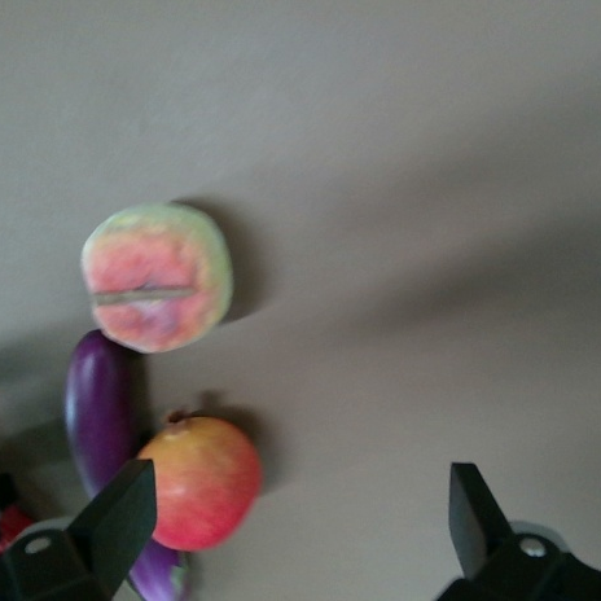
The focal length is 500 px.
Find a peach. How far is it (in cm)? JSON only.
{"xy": [157, 260], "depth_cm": 24.6}
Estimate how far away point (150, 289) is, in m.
0.250
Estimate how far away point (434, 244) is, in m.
0.295
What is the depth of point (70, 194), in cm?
30.2
